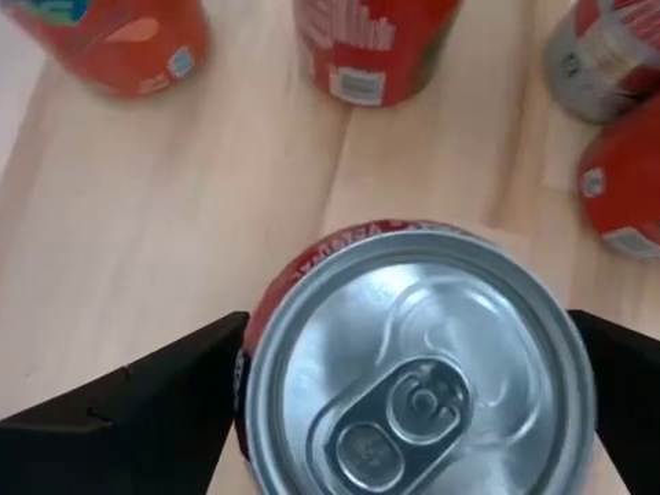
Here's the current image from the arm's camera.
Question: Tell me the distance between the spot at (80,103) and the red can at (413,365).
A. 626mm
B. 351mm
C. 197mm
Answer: C.

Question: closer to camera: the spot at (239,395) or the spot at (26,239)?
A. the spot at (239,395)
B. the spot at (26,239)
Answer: A.

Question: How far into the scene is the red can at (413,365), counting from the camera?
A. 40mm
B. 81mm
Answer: B.

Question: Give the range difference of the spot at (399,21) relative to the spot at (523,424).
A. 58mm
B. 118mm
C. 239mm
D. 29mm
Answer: A.

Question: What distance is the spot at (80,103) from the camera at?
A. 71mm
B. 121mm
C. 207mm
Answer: C.

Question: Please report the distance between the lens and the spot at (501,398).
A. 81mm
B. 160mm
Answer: A.

